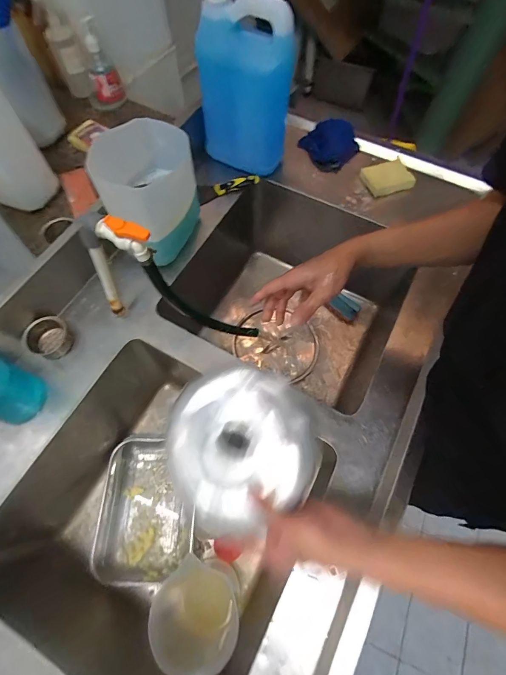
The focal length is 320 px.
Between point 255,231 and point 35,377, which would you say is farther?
point 255,231

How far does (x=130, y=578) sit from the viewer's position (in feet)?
2.31

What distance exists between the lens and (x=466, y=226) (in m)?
0.41

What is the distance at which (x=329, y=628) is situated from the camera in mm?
466

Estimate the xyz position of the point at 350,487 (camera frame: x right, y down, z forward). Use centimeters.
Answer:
(16.1, 24.8, 53.7)

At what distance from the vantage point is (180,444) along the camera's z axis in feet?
1.40

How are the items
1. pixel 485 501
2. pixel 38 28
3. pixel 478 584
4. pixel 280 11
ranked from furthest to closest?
pixel 38 28, pixel 280 11, pixel 485 501, pixel 478 584

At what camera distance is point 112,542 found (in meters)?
0.75

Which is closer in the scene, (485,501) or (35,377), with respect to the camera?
(485,501)

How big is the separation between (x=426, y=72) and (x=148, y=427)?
182.0 centimetres

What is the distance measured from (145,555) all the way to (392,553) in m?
0.61

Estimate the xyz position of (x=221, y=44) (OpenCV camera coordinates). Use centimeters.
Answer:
(-5.9, -54.2, 60.1)

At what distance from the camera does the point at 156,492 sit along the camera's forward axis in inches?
31.34

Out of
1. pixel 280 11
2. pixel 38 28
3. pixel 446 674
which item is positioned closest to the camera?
pixel 280 11

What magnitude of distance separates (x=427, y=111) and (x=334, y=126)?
3.567 ft

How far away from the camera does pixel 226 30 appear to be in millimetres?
586

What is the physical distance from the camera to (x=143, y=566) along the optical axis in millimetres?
722

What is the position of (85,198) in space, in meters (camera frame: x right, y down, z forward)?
(-0.380, -0.313, 0.734)

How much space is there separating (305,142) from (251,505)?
33.40 inches

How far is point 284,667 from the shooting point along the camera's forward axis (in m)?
0.44

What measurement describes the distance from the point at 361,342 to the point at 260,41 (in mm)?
729

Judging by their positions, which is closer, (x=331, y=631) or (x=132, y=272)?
(x=331, y=631)

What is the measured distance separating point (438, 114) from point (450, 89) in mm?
99
